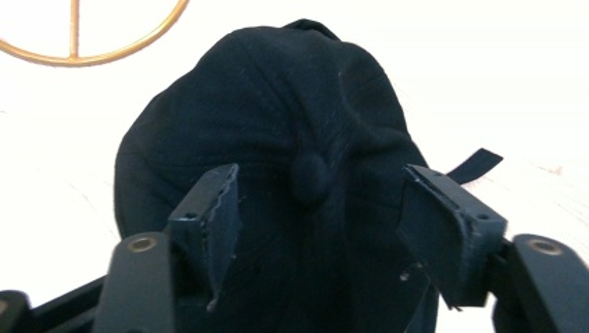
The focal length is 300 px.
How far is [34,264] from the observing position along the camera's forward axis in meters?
0.173

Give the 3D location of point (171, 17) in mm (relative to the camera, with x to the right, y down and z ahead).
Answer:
(-84, -104, 207)

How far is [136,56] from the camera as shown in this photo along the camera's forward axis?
0.201 m

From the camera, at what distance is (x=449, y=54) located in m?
0.233

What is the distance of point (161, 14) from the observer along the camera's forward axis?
0.683ft

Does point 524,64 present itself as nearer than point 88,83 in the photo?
No

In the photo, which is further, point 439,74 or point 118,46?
point 439,74

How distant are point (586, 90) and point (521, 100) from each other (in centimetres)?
6.1

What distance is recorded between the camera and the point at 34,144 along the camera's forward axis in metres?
0.184

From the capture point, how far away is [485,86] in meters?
0.232

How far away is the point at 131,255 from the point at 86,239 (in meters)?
0.151

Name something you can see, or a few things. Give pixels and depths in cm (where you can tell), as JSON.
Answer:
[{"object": "small strap", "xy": [477, 165], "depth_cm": 21.9}, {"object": "black cap", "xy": [278, 139]}, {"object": "little button", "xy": [310, 175]}]

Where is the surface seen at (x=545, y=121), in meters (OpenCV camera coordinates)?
(0.197, -0.036, 0.234)

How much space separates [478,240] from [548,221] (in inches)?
8.38

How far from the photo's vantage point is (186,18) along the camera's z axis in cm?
21.0

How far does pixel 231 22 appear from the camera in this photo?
0.214 metres

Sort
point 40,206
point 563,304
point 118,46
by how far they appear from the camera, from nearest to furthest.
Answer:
point 563,304, point 40,206, point 118,46

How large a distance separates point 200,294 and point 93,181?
153 mm
